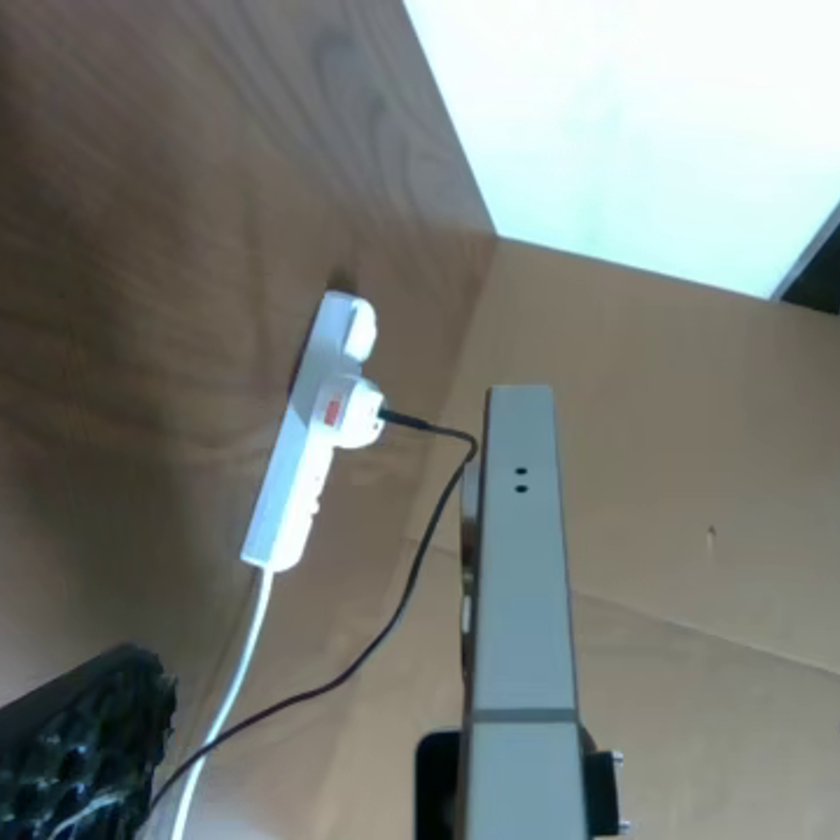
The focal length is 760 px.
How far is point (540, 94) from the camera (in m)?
0.623
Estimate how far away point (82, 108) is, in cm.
29.4
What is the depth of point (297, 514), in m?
0.556
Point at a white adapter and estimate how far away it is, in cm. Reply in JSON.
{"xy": [332, 418], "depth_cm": 52.4}
